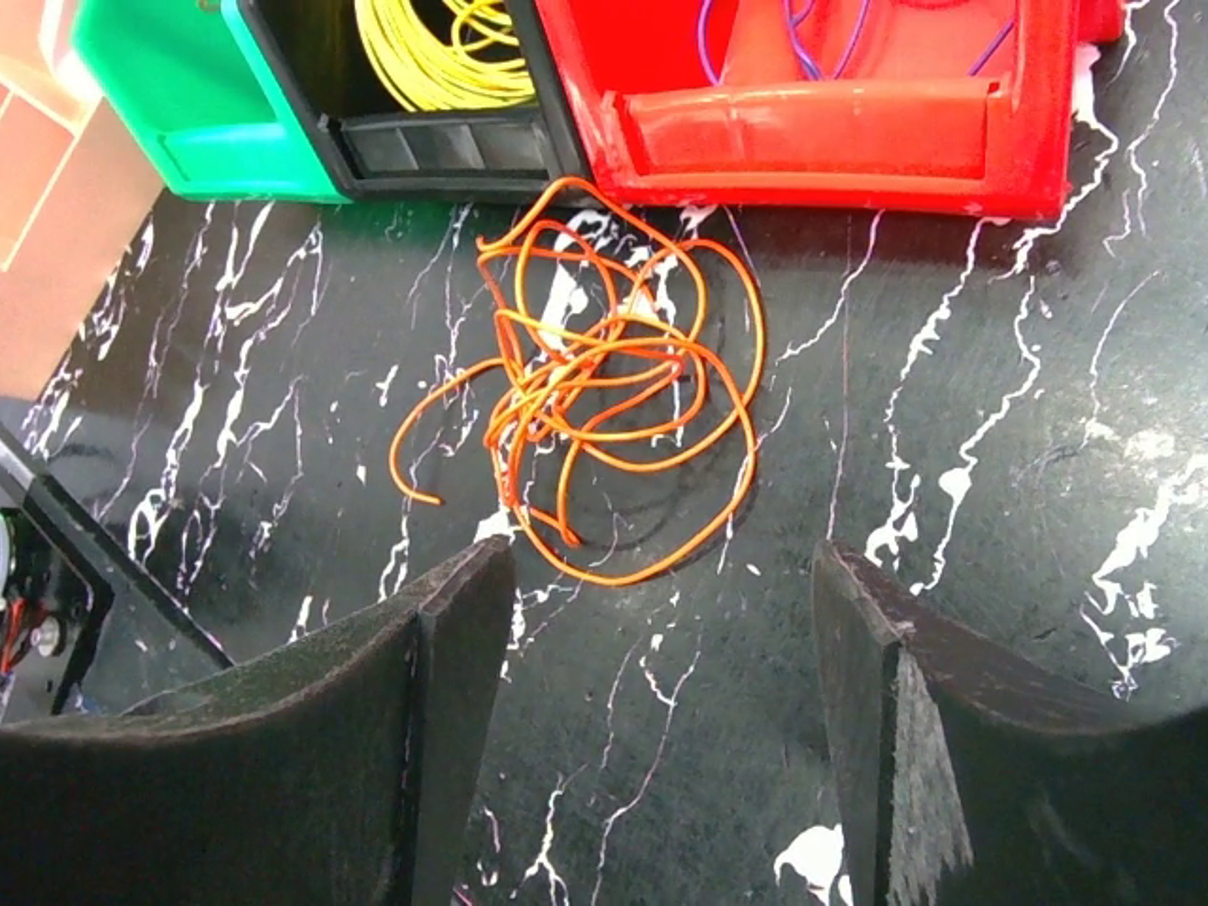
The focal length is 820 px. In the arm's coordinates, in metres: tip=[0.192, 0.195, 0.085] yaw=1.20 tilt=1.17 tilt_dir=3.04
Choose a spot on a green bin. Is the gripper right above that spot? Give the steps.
Green bin: pixel (195, 95)
Where the gripper would land: (816, 582)
Gap right in the picture ~ -0.250 m
Gap up in the picture ~ 0.211 m
Picture right, in the arm's axes = (cos(yaw), sin(yaw)) = (cos(1.20), sin(1.20)) = (0.362, 0.932)
Picture up, in the arm's axes = (-sin(yaw), cos(yaw)) = (-0.932, 0.362)
Move = gap right * picture right + gap up * picture up = -0.250 * (0.362, 0.932) + 0.211 * (-0.932, 0.362) = (-0.287, -0.157) m
Goal = tip + move = (0.192, 0.195) + (-0.287, -0.157) = (-0.095, 0.038) m
Distance to move = sqrt((-0.287)**2 + (-0.157)**2) = 0.327 m
Lined up (within 0.02 m)? 0.327 >= 0.02, so no
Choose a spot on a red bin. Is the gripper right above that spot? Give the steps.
Red bin: pixel (912, 136)
Where the gripper would land: (816, 582)
Gap right in the picture ~ 0.044 m
Gap up in the picture ~ 0.089 m
Picture right, in the arm's axes = (cos(yaw), sin(yaw)) = (cos(1.20), sin(1.20)) = (0.362, 0.932)
Picture up, in the arm's axes = (-sin(yaw), cos(yaw)) = (-0.932, 0.362)
Move = gap right * picture right + gap up * picture up = 0.044 * (0.362, 0.932) + 0.089 * (-0.932, 0.362) = (-0.067, 0.073) m
Goal = tip + move = (0.192, 0.195) + (-0.067, 0.073) = (0.125, 0.268) m
Distance to move = sqrt((-0.067)**2 + 0.073**2) = 0.099 m
Lined up (within 0.02 m)? 0.099 >= 0.02, so no
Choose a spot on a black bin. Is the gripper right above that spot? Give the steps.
Black bin: pixel (489, 155)
Where the gripper would land: (816, 582)
Gap right in the picture ~ -0.082 m
Gap up in the picture ~ 0.128 m
Picture right, in the arm's axes = (cos(yaw), sin(yaw)) = (cos(1.20), sin(1.20)) = (0.362, 0.932)
Picture up, in the arm's axes = (-sin(yaw), cos(yaw)) = (-0.932, 0.362)
Move = gap right * picture right + gap up * picture up = -0.082 * (0.362, 0.932) + 0.128 * (-0.932, 0.362) = (-0.149, -0.030) m
Goal = tip + move = (0.192, 0.195) + (-0.149, -0.030) = (0.043, 0.165) m
Distance to move = sqrt((-0.149)**2 + (-0.030)**2) = 0.152 m
Lined up (within 0.02 m)? 0.152 >= 0.02, so no
